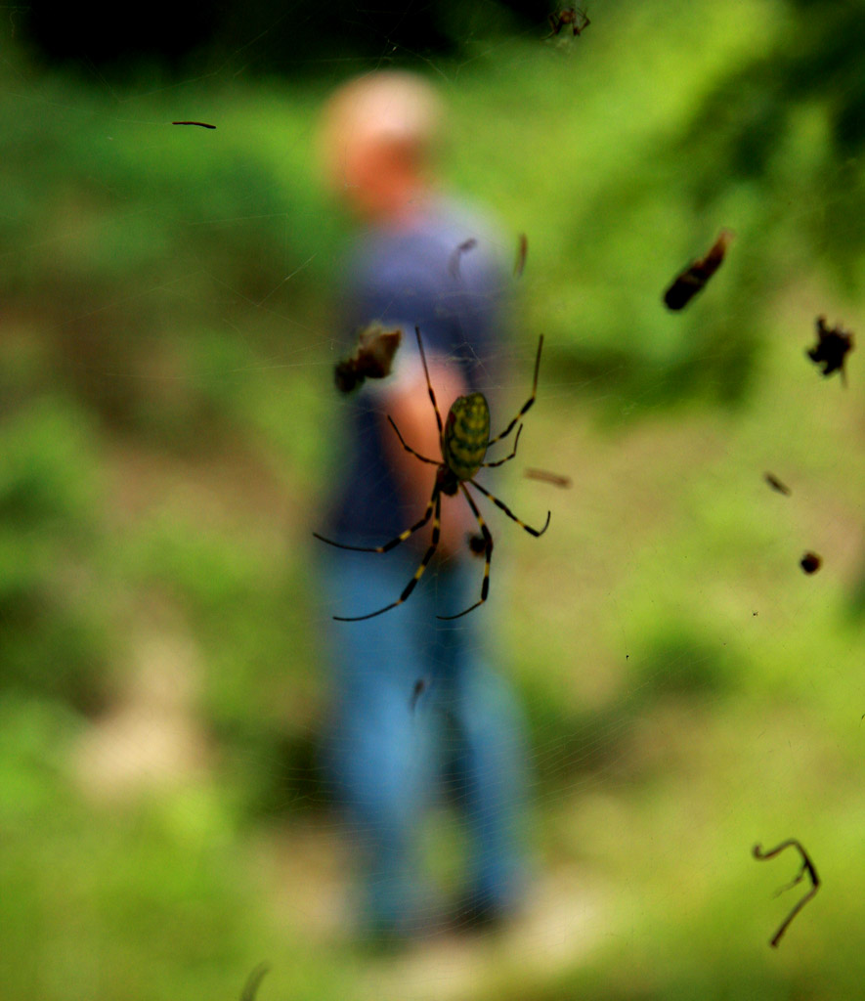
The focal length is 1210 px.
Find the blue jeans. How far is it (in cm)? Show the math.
Pixel: (423, 732)
Endpoints: (394, 551), (468, 903)
Size in pixels = sqrt((468 - 394)^2 + (903 - 551)^2) = 360 px
Actual size: about 78.4 cm
Distance = focal length * actual size / size in pixels = 1210 * 78.4 / 360 = 263.5 cm
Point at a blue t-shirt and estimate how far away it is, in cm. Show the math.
Pixel: (446, 329)
Endpoints: (353, 543), (457, 206)
Size in pixels = sqrt((457 - 353)^2 + (543 - 206)^2) = 353 px
Actual size: about 64.5 cm
Distance = focal length * actual size / size in pixels = 1210 * 64.5 / 353 = 221.1 cm
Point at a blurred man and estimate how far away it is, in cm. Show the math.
Pixel: (385, 493)
Endpoints: (392, 72), (427, 925)
Size in pixels = sqrt((427 - 392)^2 + (925 - 72)^2) = 854 px
Actual size: about 172.8 cm
Distance = focal length * actual size / size in pixels = 1210 * 172.8 / 854 = 244.8 cm
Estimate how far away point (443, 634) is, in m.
2.529
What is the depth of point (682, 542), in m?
2.854
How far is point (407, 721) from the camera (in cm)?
260.8
